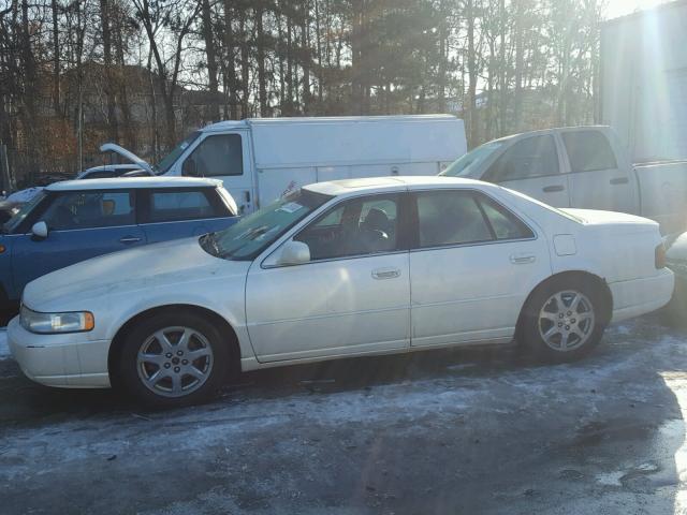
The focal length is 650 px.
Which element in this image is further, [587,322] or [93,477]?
[587,322]

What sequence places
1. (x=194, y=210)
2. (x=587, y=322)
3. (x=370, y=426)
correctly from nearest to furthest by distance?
(x=370, y=426) → (x=587, y=322) → (x=194, y=210)

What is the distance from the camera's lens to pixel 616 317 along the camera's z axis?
16.9 ft

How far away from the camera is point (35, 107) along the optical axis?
2739 cm

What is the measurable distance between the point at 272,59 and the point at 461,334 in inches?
1111

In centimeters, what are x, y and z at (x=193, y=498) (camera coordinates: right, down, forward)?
(-75, 120, 322)

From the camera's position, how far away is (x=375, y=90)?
31156mm

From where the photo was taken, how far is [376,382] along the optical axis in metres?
4.75

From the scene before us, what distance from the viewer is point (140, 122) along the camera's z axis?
36062mm

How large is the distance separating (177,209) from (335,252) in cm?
316

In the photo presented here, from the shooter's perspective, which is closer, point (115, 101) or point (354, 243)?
point (354, 243)

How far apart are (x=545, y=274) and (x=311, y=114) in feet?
91.6

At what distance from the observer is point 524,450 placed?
370cm

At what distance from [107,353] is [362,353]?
5.67 ft

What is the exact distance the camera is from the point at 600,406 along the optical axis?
169 inches

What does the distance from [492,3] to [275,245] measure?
34688mm

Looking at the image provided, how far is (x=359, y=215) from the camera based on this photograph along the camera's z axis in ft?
15.7

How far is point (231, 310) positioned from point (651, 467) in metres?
2.66

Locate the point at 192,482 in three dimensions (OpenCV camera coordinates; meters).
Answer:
(-0.79, 1.17, 3.37)

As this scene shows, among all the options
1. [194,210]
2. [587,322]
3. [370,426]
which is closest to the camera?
[370,426]

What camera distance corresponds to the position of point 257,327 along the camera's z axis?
4.38 meters

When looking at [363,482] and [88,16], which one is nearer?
[363,482]

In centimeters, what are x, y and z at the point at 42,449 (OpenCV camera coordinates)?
(-176, 112, 378)
